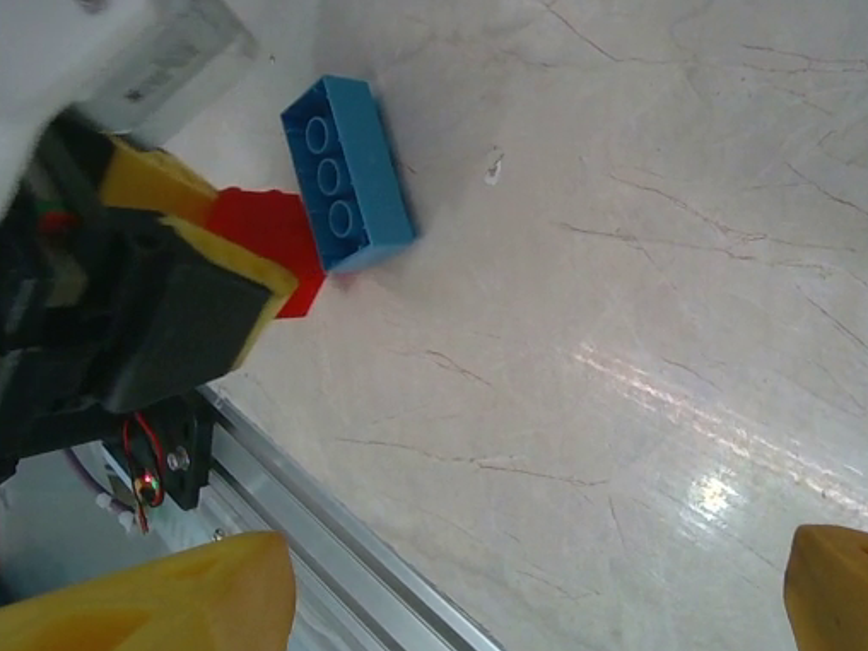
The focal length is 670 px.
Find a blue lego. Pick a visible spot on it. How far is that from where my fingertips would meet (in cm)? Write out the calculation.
Where the fingertips would meet: at (537, 566), depth ≈ 9.3 cm
Blue lego: at (351, 190), depth ≈ 23.9 cm
Ahead = object depth - fingertip depth = 23.9 - 9.3 = 14.6 cm
Right of the fingertips ≈ -6.4 cm
Down from the fingertips ≈ -7.9 cm
Total distance = sqrt(ahead^2 + right^2 + down^2) = sqrt(14.6^2 + (-6.4)^2 + (-7.9)^2) = 17.8 cm
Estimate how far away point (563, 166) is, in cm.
20.4
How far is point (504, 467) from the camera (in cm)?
23.5
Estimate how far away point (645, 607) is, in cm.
20.6
